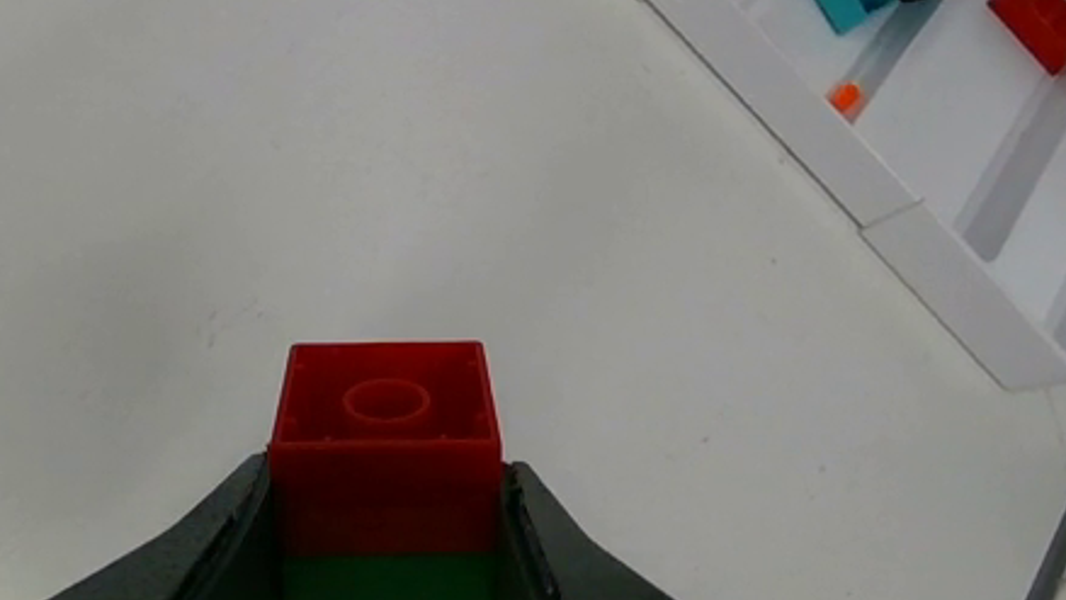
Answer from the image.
Input: Can you estimate how wide the red lego at pixel column 387, row 443 actually is (centimeters)?
Output: 3.1
